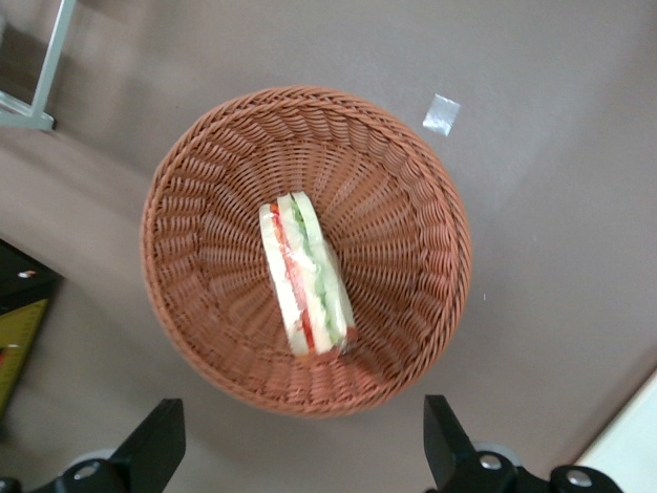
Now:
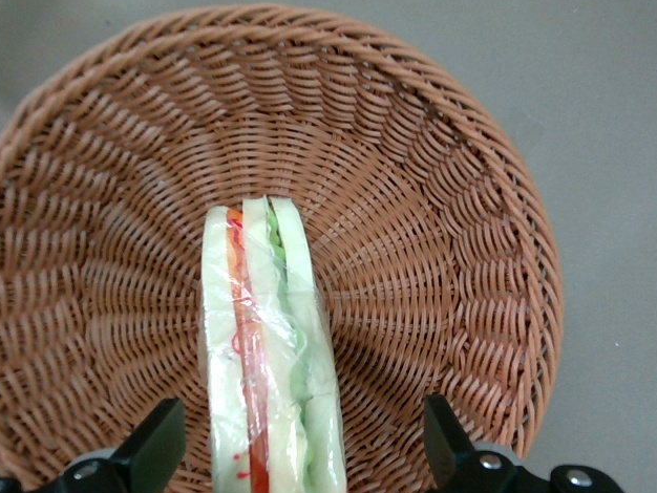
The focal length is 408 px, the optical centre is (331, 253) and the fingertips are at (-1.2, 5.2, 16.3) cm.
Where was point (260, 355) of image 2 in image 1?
[298, 278]
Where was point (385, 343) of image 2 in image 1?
[379, 264]
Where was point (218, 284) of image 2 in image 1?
[273, 248]
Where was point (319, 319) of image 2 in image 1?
[326, 255]
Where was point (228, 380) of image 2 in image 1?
[286, 292]
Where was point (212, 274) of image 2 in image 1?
[269, 243]
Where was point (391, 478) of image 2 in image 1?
[398, 343]
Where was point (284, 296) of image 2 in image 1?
[307, 247]
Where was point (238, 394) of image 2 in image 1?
[292, 297]
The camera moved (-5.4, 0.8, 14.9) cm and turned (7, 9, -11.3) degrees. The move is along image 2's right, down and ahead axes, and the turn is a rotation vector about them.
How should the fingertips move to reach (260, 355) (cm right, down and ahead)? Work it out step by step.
In image 1: (298, 278)
Lens distortion: small
Without the rotation = (298, 278) rotated by (-7, -9, 11.3) degrees = (222, 316)
Shift in y = 316 − 355 = -39 px
Pixels from centre = 316 − 253 = 63 px
Depth = (focal length × move down − pixels from centre × move ahead) / shift = (408 × 0.8 − 63 × 14.9) / (-39) = (326.4 − 938.7) / (-39) = -612.3 / (-39) = 15.7 cm
Right of the camera = (x − centre x) × depth / focal length = (260 − 331) × 15.7 / 408 = -2.7 cm
Down from the camera = (y − centre y) × depth / focal length = (355 − 253) × 15.7 / 408 = 3.9 cm
Offset = (right, down, depth) − fingertips = (-2.7, 3.9, 15.7) − (-1.2, 5.2, 16.3) = (-1.5, -1.3, -0.6) cm
If I closed now, would that point be between the fingertips? maybe
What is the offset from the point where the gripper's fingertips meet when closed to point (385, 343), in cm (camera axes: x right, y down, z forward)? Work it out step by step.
In image 1: (379, 264)
Lens distortion: small
Without the rotation = (379, 264) rotated by (-7, -9, 11.3) degrees = (307, 317)
Shift in x = 307 − 385 = -78 px
Pixels from centre = 307 − 331 = -24 px
Depth = (focal length × move right − pixels from centre × move ahead) / shift = (408 × (-5.4) − (-24) × 14.9) / (-78) = (-2203.2 − (-357.6)) / (-78) = -1845.6 / (-78) = 23.7 cm
Right of the camera = (x − centre x) × depth / focal length = (385 − 331) × 23.7 / 408 = 3.1 cm
Down from the camera = (y − centre y) × depth / focal length = (343 − 253) × 23.7 / 408 = 5.2 cm
Offset = (right, down, depth) − fingertips = (3.1, 5.2, 23.7) − (-1.2, 5.2, 16.3) = (4.3, 0.0, 7.4) cm
If I closed now, would that point be between the fingertips? no
